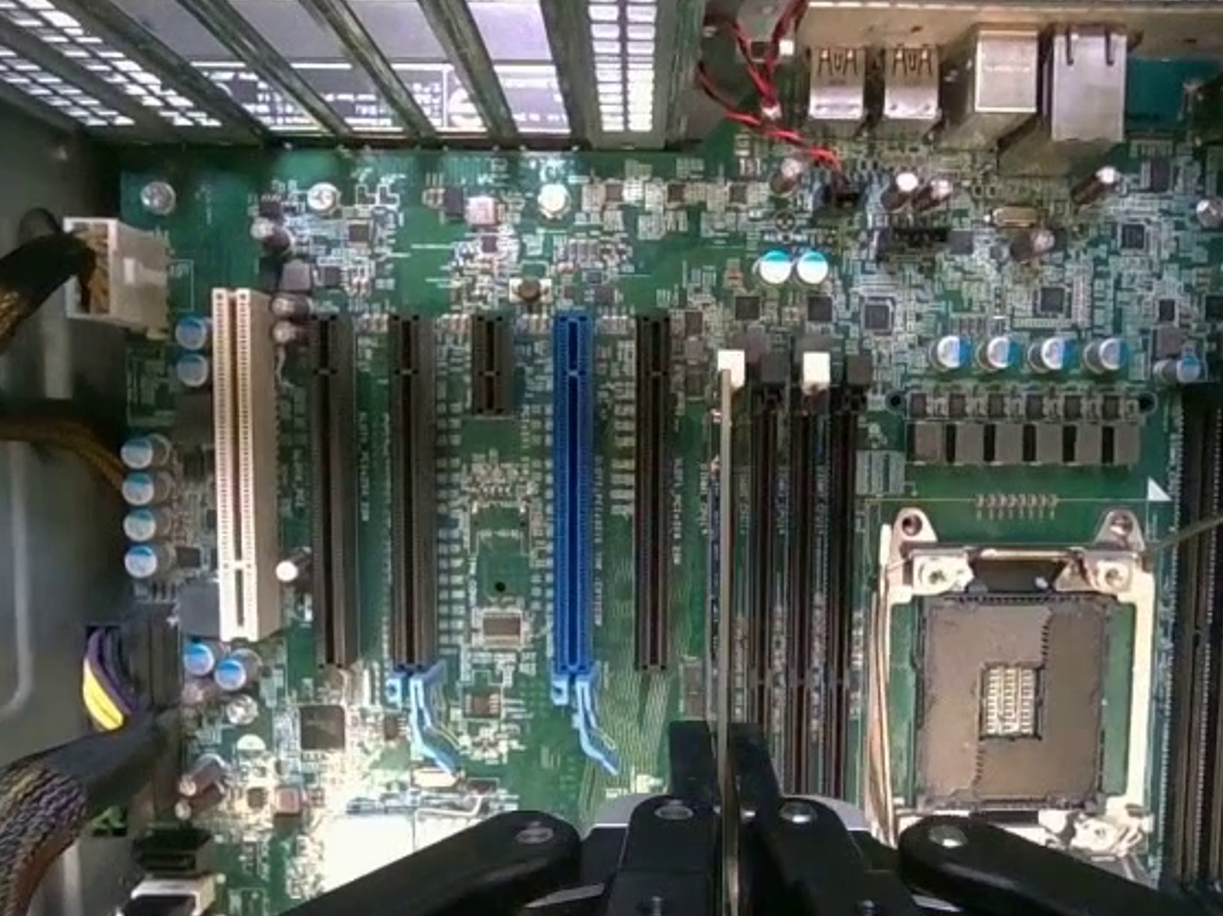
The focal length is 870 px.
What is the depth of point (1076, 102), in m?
0.19
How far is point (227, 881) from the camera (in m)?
0.23
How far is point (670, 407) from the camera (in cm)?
22.1
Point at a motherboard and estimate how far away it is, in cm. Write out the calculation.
Position in the image: (444, 387)
Edges: (133, 541), (1175, 510)
Size in pixels = √((1175 - 133)² + (541 - 510)²) = 1042 px
Real size ≈ 27.1 cm
Distance from the camera = focal length · real size / size in pixels = 870 · 27.1 / 1042 = 22.6 cm
